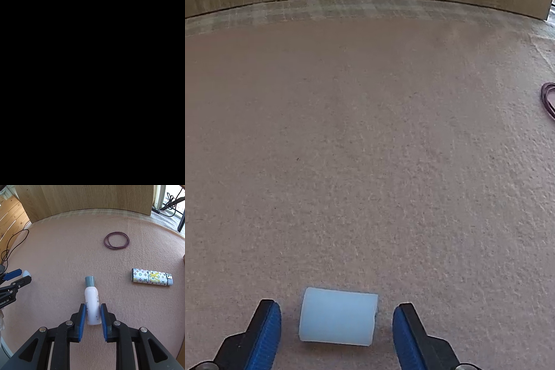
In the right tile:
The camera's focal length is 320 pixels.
Prompt: Would the white translucent cylinder @ [338, 323] make it through a 2.1 in-wide passage?
Response: Yes

Prompt: From the camera, how far is the white translucent cylinder @ [338, 323] in inches?
Response: 4.6 in

